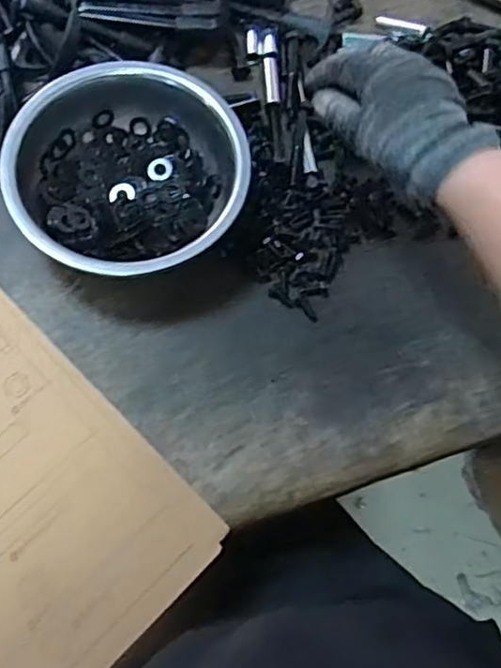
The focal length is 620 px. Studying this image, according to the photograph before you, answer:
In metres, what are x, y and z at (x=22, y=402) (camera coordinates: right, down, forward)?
(-0.159, 0.047, 0.415)

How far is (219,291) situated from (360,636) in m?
0.264

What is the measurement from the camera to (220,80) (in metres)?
0.551

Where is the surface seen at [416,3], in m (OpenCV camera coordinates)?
(0.159, -0.328, 0.633)

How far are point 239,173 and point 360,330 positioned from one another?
0.150 m

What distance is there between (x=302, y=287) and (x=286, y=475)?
0.142 metres

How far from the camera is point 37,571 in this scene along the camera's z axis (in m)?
0.382

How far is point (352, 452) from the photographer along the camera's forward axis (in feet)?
1.491

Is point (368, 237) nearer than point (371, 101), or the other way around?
point (371, 101)

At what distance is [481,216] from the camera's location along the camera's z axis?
385mm

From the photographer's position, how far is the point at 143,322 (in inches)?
18.31

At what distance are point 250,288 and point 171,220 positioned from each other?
81 millimetres

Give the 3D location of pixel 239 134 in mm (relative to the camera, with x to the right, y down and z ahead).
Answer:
(-10, -147, 453)

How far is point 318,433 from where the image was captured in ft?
1.494

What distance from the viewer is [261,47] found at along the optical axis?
1.848 feet

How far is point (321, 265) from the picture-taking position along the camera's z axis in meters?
0.500

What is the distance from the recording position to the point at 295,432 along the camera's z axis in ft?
1.488

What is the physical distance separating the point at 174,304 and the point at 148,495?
0.475 ft

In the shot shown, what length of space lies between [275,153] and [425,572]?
95.9 cm
